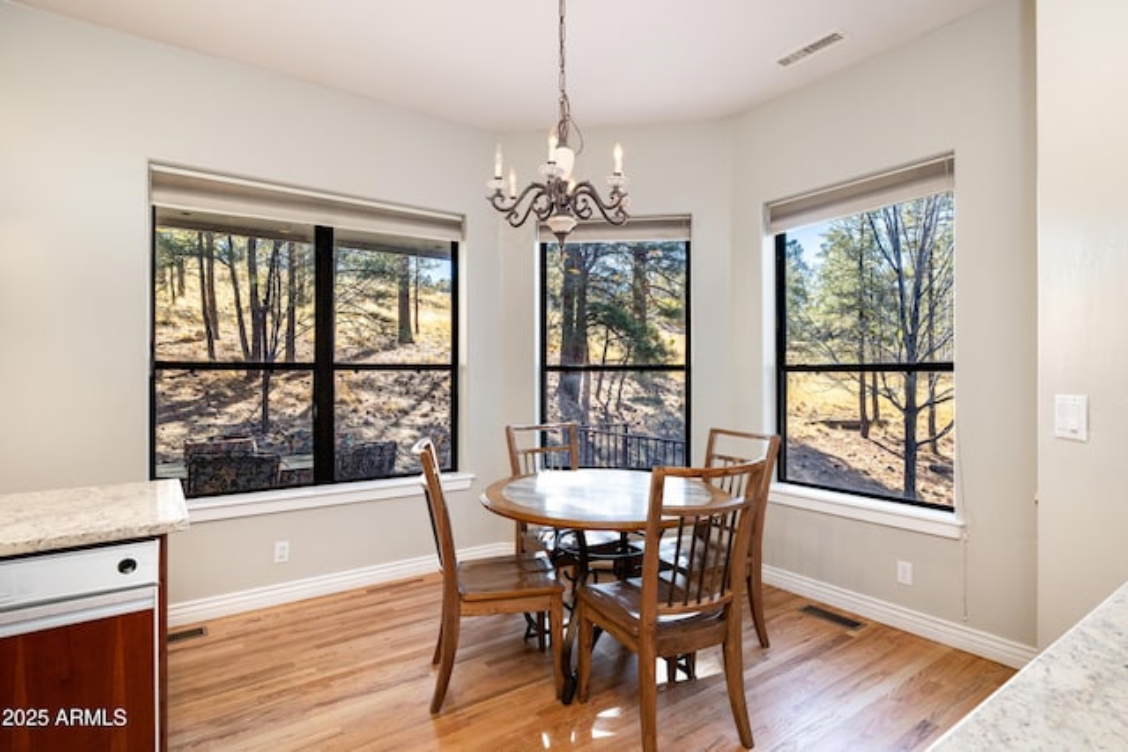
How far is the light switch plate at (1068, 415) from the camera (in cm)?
198.3
